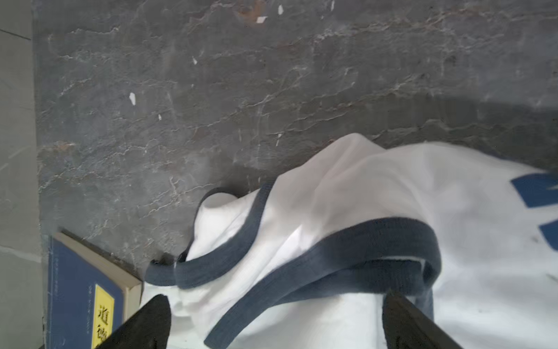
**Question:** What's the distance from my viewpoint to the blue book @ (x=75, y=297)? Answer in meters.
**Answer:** Roughly 0.24 m

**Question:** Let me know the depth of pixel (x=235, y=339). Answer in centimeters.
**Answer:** Roughly 18 cm

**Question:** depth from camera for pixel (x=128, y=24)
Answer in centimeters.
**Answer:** Roughly 20 cm

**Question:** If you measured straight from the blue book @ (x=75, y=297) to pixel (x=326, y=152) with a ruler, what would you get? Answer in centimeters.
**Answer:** Roughly 30 cm

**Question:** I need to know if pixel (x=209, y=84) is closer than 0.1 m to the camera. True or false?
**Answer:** False

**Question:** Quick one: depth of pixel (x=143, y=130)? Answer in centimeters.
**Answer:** Roughly 21 cm

